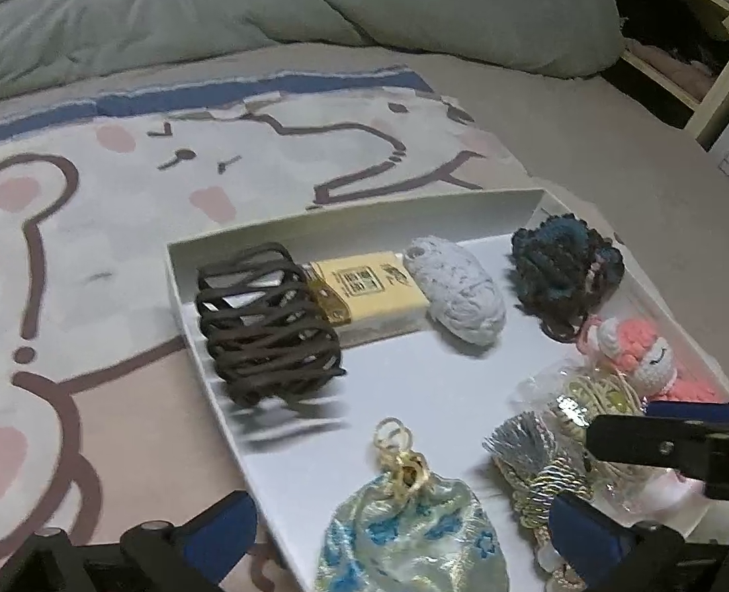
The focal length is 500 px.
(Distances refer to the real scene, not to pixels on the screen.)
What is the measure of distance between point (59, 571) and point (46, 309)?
24.4 cm

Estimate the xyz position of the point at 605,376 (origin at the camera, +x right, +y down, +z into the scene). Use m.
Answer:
(0.156, 0.048, 0.291)

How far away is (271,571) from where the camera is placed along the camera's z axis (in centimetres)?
19.5

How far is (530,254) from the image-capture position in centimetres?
35.2

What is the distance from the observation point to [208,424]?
0.243m

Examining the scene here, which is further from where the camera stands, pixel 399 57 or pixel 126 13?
pixel 399 57

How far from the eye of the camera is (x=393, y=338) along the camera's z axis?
308mm

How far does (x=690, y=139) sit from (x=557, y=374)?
0.930 metres

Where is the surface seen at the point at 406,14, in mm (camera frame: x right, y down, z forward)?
(57, -468, 717)

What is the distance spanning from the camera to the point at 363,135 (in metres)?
0.479

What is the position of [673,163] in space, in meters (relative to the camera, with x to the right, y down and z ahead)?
(0.564, -0.274, 0.774)

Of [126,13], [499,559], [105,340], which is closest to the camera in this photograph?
[499,559]

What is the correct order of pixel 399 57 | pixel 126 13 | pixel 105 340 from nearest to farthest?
1. pixel 105 340
2. pixel 126 13
3. pixel 399 57

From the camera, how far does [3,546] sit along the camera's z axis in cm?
16.3

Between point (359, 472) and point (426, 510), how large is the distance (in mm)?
45

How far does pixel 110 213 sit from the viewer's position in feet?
1.083

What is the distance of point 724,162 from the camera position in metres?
0.877

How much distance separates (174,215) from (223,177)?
6.1 cm

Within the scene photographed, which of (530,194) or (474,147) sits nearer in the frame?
(530,194)

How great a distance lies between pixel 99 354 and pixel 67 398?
3.3cm

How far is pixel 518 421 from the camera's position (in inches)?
9.13

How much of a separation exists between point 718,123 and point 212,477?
1172 mm

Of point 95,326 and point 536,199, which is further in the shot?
point 536,199
